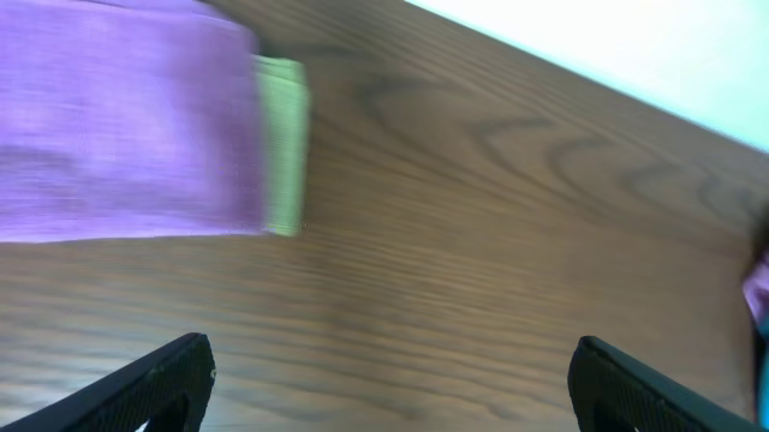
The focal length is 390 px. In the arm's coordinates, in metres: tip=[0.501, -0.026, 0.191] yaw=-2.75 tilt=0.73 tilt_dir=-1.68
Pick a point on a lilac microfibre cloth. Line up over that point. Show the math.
Lilac microfibre cloth: at (132, 161)
Going straight down, the gripper lands at: (273, 305)
Error right in the image: about -0.084 m
Error up in the image: about 0.078 m
Image right, in the arm's axes = (cos(yaw), sin(yaw)) = (cos(-2.75), sin(-2.75)) = (-0.924, -0.382)
Image up, in the arm's axes = (-sin(yaw), cos(yaw)) = (0.382, -0.924)
Move = error right * image right + error up * image up = -0.084 * (-0.924, -0.382) + 0.078 * (0.382, -0.924) = (0.107, -0.040) m
Target = tip + move = (0.501, -0.026) + (0.107, -0.040) = (0.608, -0.066) m
Length of the move = sqrt(0.107^2 + (-0.040)^2) = 0.114 m
Already lined up (within 0.02 m)? 0.114 >= 0.02, so no
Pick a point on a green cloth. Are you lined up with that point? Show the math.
Green cloth: at (281, 83)
Going straight down, the gripper lands at: (273, 305)
Error right in the image: about -0.008 m (as if seen from straight overhead; perspective puts the point's pixel right of the landing spot)
Error up in the image: about 0.147 m
Image right, in the arm's axes = (cos(yaw), sin(yaw)) = (cos(-2.75), sin(-2.75)) = (-0.924, -0.382)
Image up, in the arm's axes = (-sin(yaw), cos(yaw)) = (0.382, -0.924)
Move = error right * image right + error up * image up = -0.008 * (-0.924, -0.382) + 0.147 * (0.382, -0.924) = (0.064, -0.133) m
Target = tip + move = (0.501, -0.026) + (0.064, -0.133) = (0.565, -0.159) m
Length of the move = sqrt(0.064^2 + (-0.133)^2) = 0.148 m
Lined up (within 0.02 m)? 0.148 >= 0.02, so no
